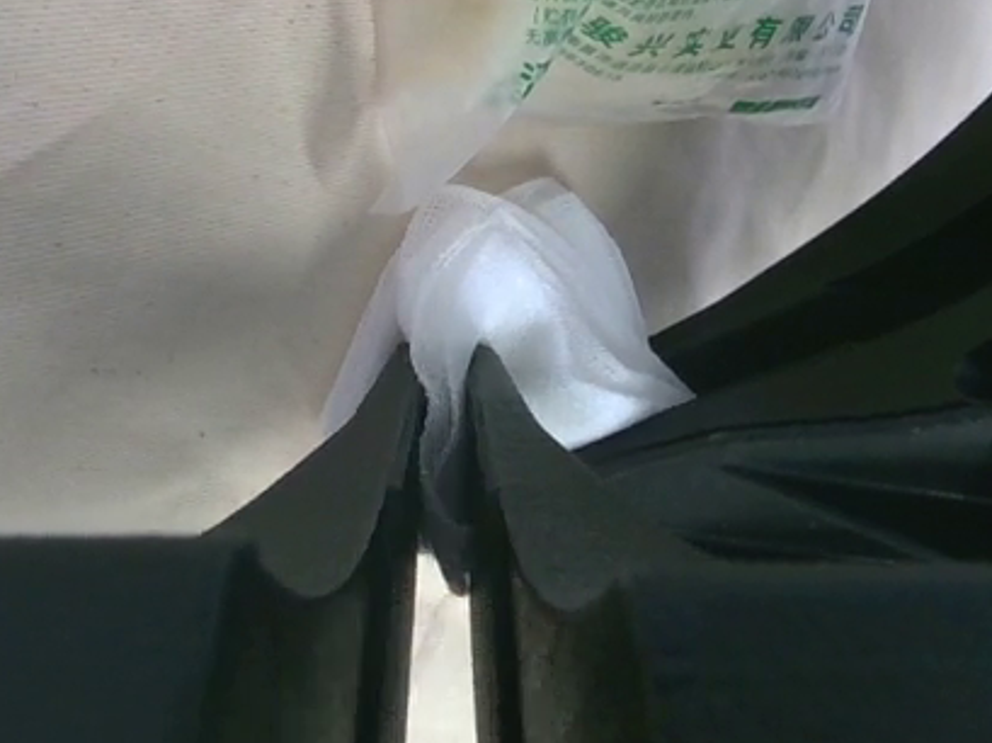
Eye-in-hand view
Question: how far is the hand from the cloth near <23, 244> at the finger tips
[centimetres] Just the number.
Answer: 6.5

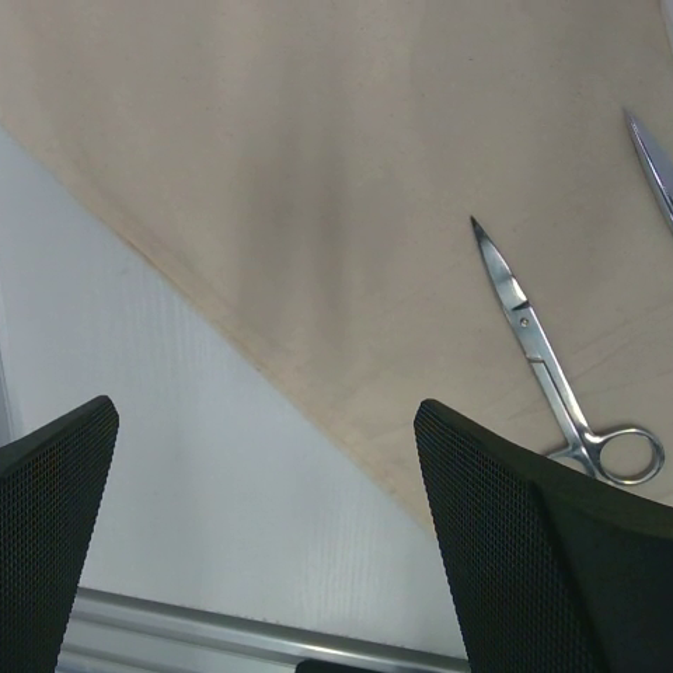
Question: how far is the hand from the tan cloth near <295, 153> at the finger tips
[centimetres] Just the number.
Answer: 12.2

